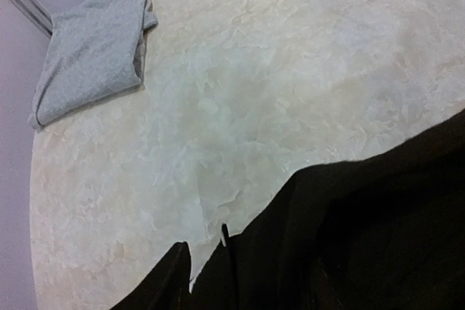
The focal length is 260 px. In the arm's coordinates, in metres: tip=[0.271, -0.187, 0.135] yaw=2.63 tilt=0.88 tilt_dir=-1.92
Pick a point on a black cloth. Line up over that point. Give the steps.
Black cloth: pixel (388, 230)
Where the gripper would land: (276, 244)
Offset right in the picture ≈ 0.084 m
Offset up in the picture ≈ 0.004 m
Picture right, in the arm's axes = (cos(yaw), sin(yaw)) = (cos(2.63), sin(2.63)) = (-0.872, 0.490)
Picture up, in the arm's axes = (-sin(yaw), cos(yaw)) = (-0.490, -0.872)
Move = offset right × picture right + offset up × picture up = 0.084 × (-0.872, 0.490) + 0.004 × (-0.490, -0.872) = (-0.075, 0.038) m
Goal = tip + move = (0.271, -0.187) + (-0.075, 0.038) = (0.196, -0.149) m
Distance to move = √((-0.075)² + 0.038²) = 0.084 m
Lined up before moving (within 0.02 m)? 0.084 ≥ 0.02, so no
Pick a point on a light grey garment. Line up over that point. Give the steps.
Light grey garment: pixel (96, 49)
Where the gripper would land: (276, 244)
Offset right in the picture ≈ -0.249 m
Offset up in the picture ≈ 0.248 m
Picture right, in the arm's axes = (cos(yaw), sin(yaw)) = (cos(2.63), sin(2.63)) = (-0.872, 0.490)
Picture up, in the arm's axes = (-sin(yaw), cos(yaw)) = (-0.490, -0.872)
Move = offset right × picture right + offset up × picture up = -0.249 × (-0.872, 0.490) + 0.248 × (-0.490, -0.872) = (0.096, -0.338) m
Goal = tip + move = (0.271, -0.187) + (0.096, -0.338) = (0.367, -0.525) m
Distance to move = √(0.096² + (-0.338)²) = 0.351 m
Lined up before moving (within 0.02 m)? 0.351 ≥ 0.02, so no
